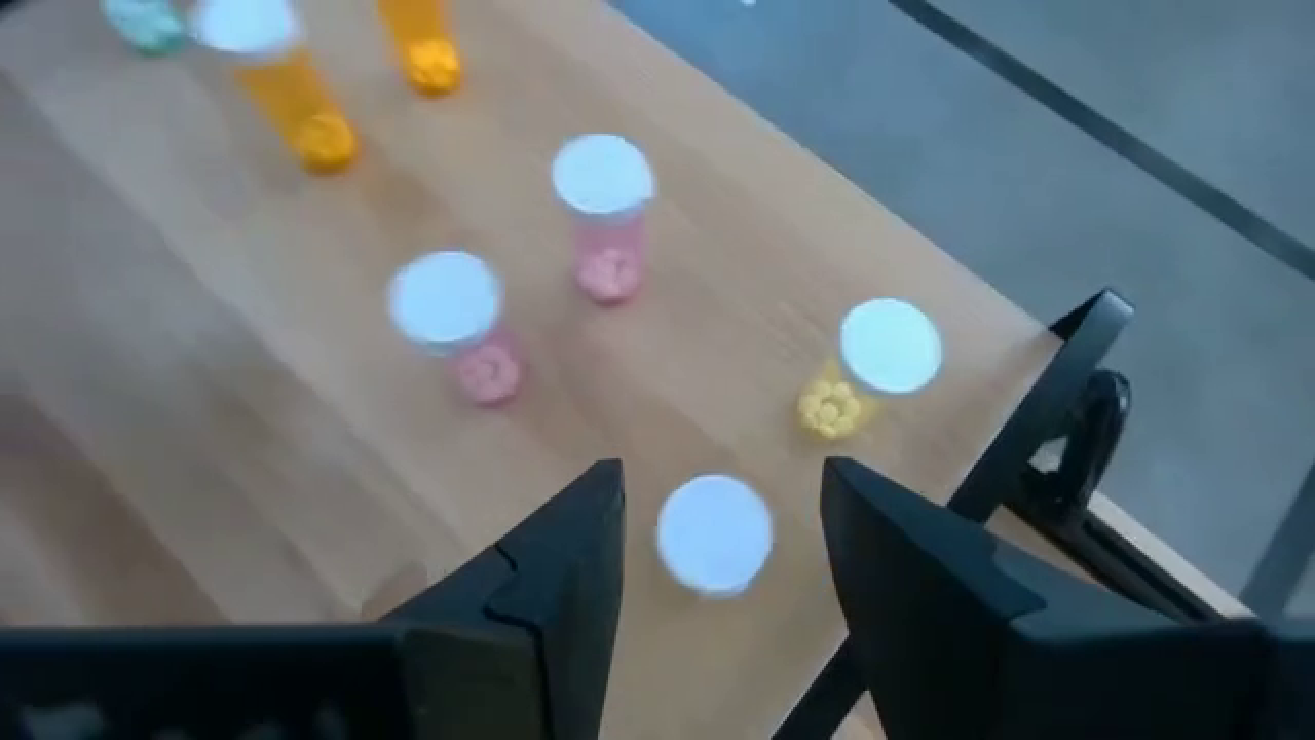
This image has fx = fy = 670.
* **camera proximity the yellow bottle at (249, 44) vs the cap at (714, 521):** The cap
